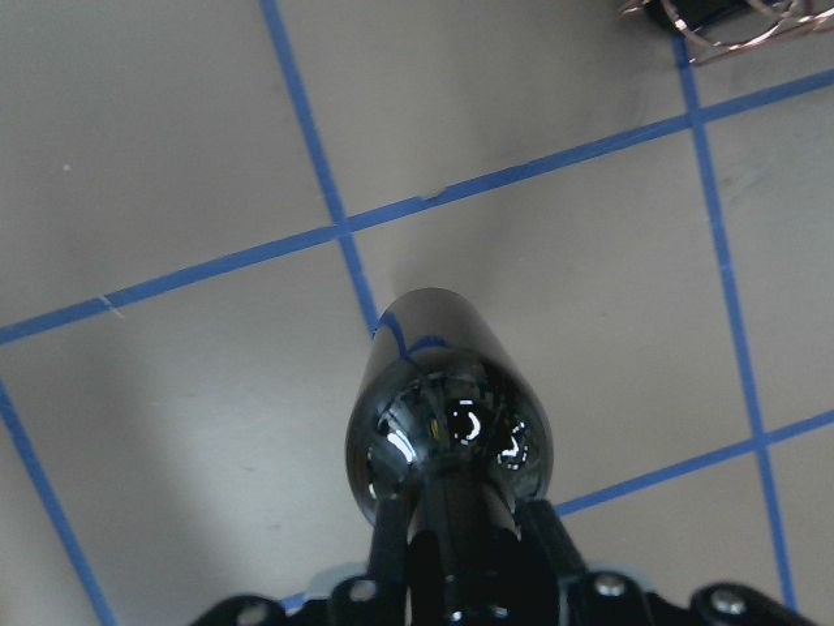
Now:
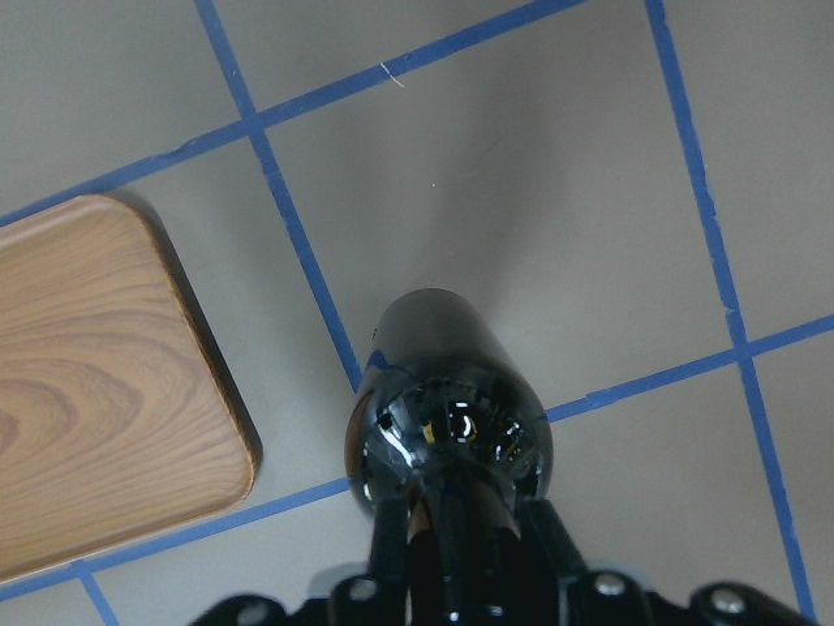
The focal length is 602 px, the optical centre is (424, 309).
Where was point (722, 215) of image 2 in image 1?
hidden
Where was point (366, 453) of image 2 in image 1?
moved
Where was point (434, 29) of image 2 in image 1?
[152, 269]
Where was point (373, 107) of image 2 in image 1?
[94, 334]
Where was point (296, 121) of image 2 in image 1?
[18, 343]
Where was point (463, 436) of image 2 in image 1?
moved
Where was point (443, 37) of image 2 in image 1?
[161, 276]
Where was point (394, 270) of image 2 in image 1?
[117, 478]
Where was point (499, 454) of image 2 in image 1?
moved
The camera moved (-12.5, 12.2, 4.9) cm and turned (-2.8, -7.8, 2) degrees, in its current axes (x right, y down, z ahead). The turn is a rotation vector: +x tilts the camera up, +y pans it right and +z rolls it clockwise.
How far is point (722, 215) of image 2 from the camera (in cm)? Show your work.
In image 1: hidden, so can't triangulate
Estimated depth ~ 36.7 cm
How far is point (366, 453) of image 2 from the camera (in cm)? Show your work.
In image 1: it moved, so can't triangulate
Estimated depth ~ 20.8 cm
